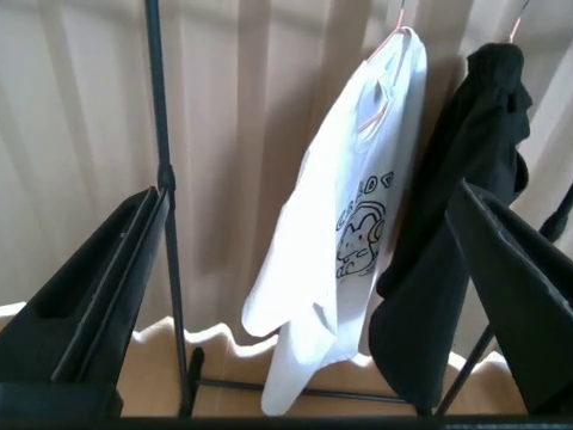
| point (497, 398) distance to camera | 134 centimeters |
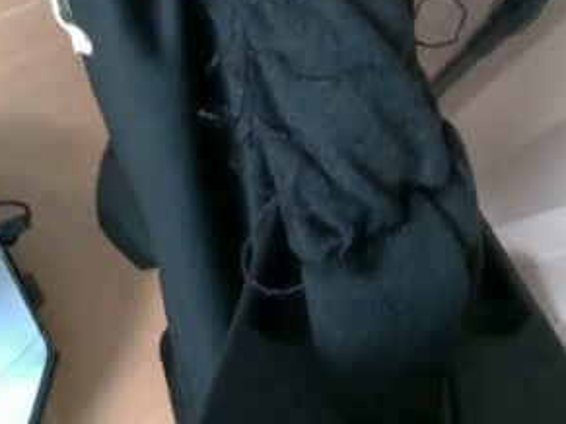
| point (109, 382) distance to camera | 112 centimeters |
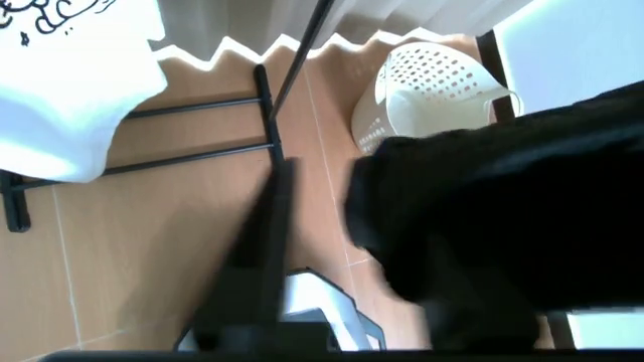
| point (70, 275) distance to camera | 92 centimeters |
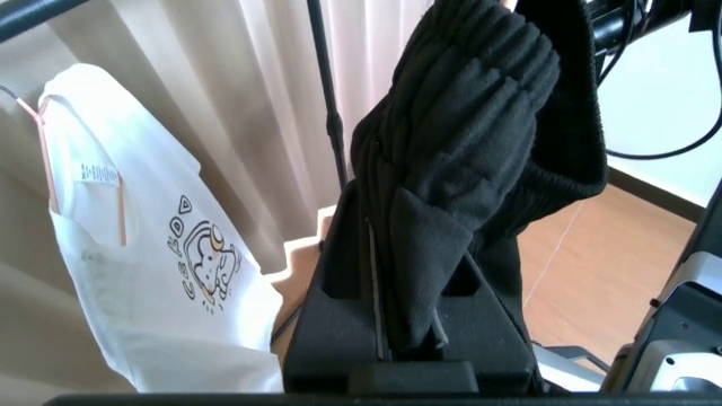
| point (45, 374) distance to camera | 80 centimeters |
